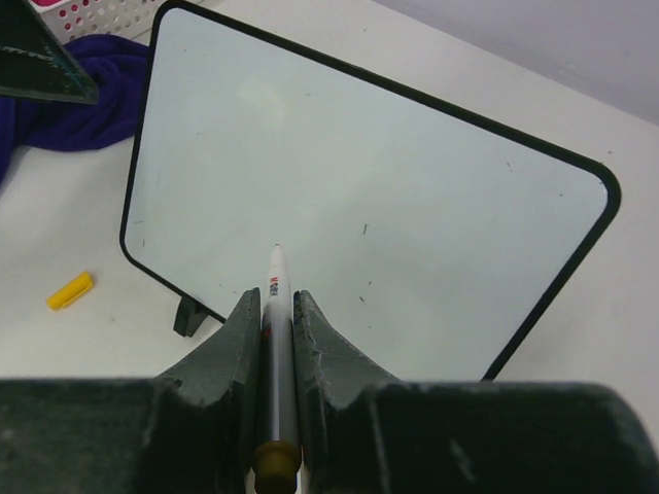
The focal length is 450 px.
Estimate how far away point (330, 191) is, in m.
0.278
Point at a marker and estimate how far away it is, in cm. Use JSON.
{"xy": [277, 434], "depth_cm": 8.3}
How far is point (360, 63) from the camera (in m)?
0.563
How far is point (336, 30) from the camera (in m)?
0.597
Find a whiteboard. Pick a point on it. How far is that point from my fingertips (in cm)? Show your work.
Where the fingertips would meet: at (278, 298), depth ≈ 15.0 cm
Whiteboard: at (435, 216), depth ≈ 25.2 cm
Forward = object depth − fingertip depth = 25.2 − 15.0 = 10.2 cm
Right of the fingertips ≈ 8.8 cm
Down from the fingertips ≈ -3.5 cm
Straight-line distance = √(forward² + right² + down²) = √(10.2² + 8.8² + (-3.5)²) = 13.9 cm
